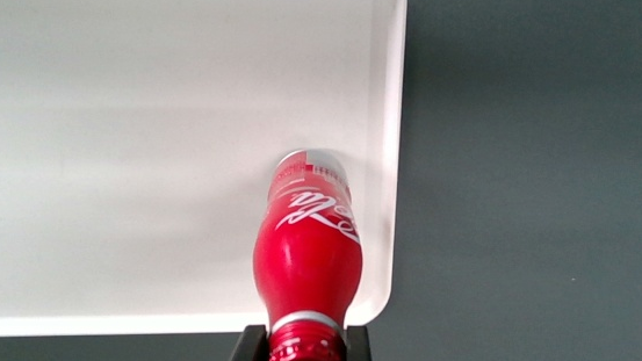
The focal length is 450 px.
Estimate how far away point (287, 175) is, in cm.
25.7
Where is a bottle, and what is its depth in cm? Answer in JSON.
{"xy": [309, 243], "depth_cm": 18.2}
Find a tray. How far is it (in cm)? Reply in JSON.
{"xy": [125, 127], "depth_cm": 29.8}
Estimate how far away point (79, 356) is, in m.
0.342
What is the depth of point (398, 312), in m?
0.356
